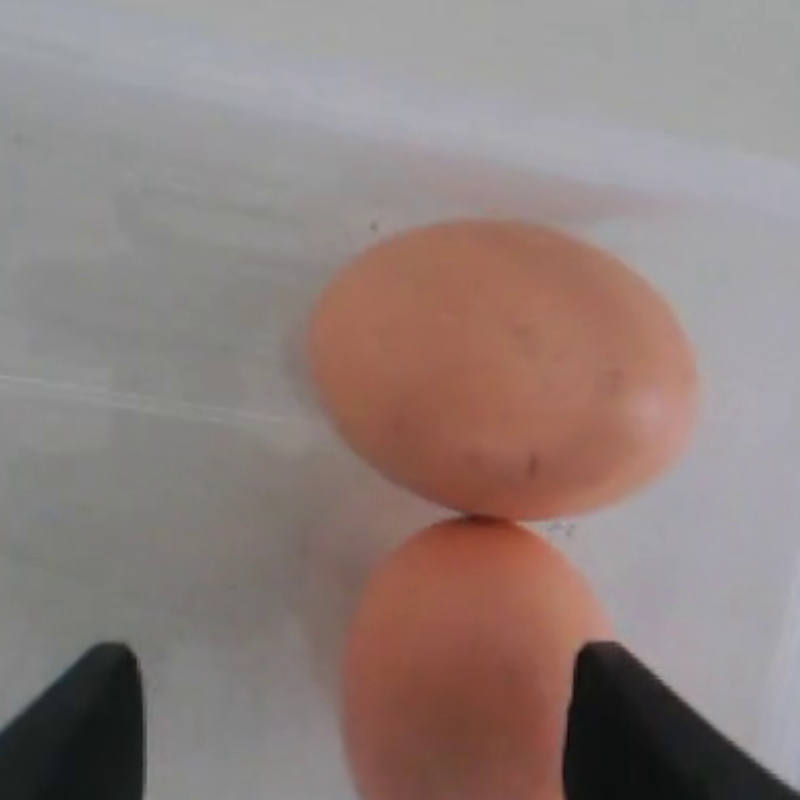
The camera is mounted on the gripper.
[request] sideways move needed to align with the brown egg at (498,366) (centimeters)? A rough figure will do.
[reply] Right 2 cm.
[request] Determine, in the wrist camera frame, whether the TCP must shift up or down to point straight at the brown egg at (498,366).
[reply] Up.
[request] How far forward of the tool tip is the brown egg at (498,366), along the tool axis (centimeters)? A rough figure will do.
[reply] 3 cm.
